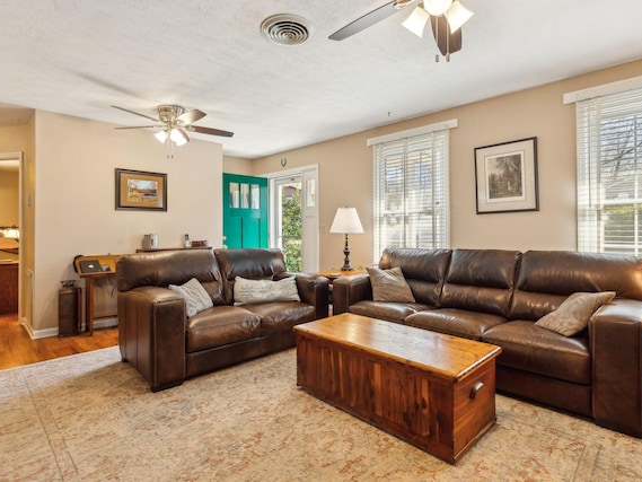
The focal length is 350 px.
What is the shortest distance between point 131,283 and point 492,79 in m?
3.67

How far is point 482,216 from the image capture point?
3734 millimetres

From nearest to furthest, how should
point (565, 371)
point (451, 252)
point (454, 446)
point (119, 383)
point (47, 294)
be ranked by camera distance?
point (454, 446)
point (565, 371)
point (119, 383)
point (451, 252)
point (47, 294)

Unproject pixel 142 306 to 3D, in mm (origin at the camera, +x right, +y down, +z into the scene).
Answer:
(-1302, 478, 2649)

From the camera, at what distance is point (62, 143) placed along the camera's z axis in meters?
4.17

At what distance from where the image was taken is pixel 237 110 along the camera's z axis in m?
4.04

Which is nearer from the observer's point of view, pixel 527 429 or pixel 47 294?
pixel 527 429

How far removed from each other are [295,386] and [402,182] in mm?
2828

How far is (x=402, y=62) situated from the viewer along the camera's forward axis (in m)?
2.88

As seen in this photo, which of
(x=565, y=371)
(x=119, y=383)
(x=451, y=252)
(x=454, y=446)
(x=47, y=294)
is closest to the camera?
(x=454, y=446)

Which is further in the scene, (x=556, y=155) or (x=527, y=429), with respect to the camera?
(x=556, y=155)

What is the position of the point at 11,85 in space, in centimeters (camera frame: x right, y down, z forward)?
(-279, -141, 331)

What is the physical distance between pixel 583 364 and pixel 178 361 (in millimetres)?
2621

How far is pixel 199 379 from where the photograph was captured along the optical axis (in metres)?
2.75

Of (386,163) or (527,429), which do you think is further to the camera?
(386,163)

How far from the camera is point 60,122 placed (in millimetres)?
4153

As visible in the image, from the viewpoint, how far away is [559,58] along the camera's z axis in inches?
109

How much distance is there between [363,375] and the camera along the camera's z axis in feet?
6.87

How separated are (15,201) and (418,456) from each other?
7985 mm

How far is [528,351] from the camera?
7.16 feet

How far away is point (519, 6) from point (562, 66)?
112 centimetres

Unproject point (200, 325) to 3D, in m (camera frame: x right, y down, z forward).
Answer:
(-0.92, 0.65, 2.75)

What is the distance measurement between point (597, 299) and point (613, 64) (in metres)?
2.07
